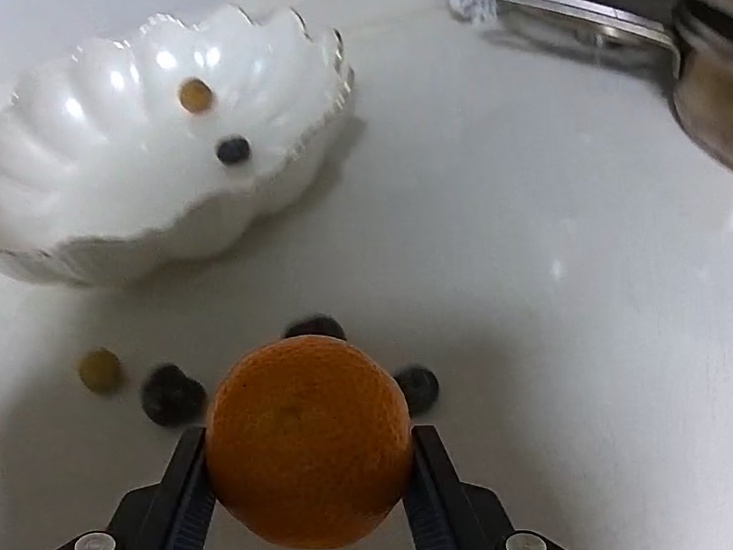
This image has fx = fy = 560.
> Imagine a barrier running down the left edge of the frame. Which would be nearer to it sideways, the blueberry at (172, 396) or the orange at (307, 441)?
the blueberry
> Someone ordered these by distance from the lens, farthest first: the orange at (307, 441), then the blueberry. Is that wrong or correct?
wrong
> With the photo rotated by one half turn, is the blueberry to the right or left of the orange at (307, 441)?
right
> If the two objects were actually the same size, which would look smaller in the image, the orange at (307, 441) or the blueberry?
the blueberry
